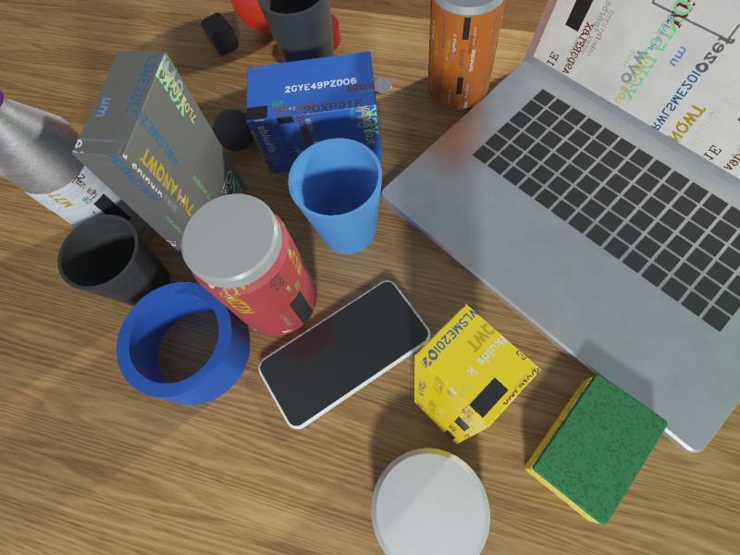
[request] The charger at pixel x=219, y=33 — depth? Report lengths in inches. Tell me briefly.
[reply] Approximately 21.3 inches.
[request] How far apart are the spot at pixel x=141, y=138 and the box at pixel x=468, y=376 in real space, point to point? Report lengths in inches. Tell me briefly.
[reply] Approximately 10.4 inches.
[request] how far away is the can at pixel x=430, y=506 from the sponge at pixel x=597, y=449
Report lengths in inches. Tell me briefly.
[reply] It comes to 5.1 inches.
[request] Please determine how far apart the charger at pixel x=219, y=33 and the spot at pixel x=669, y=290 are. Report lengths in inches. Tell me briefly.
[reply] It comes to 21.2 inches.
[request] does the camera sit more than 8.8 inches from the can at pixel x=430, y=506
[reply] yes
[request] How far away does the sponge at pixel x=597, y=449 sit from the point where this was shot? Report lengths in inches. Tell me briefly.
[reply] About 13.5 inches.
